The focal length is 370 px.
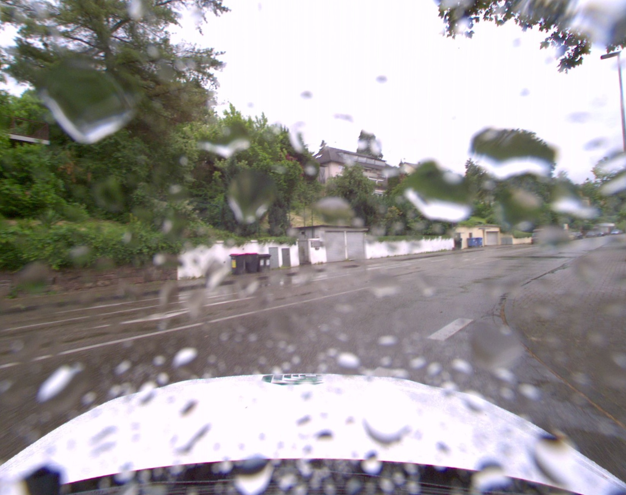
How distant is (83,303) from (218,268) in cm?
738

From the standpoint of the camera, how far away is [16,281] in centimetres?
1132

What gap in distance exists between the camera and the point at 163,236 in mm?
15380

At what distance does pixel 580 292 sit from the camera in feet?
28.5

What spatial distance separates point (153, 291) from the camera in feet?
42.4

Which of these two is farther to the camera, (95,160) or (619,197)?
(619,197)

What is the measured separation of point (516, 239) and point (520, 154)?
72.0 ft

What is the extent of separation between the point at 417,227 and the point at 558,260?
56.5 feet

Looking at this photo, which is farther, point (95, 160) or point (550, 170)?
point (550, 170)

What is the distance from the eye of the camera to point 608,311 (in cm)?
663

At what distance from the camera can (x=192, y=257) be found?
16788 millimetres

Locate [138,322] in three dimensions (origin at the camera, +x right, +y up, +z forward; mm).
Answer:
(-3334, -1387, 6812)

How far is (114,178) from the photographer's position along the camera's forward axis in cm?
1724

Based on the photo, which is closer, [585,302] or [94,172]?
[585,302]

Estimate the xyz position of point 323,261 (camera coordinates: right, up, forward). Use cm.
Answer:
(57, -87, 2505)

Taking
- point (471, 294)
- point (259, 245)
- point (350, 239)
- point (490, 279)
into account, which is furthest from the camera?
point (350, 239)

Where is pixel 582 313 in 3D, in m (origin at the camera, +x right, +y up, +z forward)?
(4.44, -1.07, 6.54)

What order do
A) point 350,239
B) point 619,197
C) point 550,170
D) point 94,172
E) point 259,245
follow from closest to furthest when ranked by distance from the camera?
1. point 94,172
2. point 259,245
3. point 350,239
4. point 619,197
5. point 550,170

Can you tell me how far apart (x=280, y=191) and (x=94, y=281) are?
13249 millimetres

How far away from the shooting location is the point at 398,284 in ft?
38.1

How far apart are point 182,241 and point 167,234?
80cm

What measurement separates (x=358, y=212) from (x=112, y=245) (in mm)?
20276

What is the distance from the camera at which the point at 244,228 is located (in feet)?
65.3
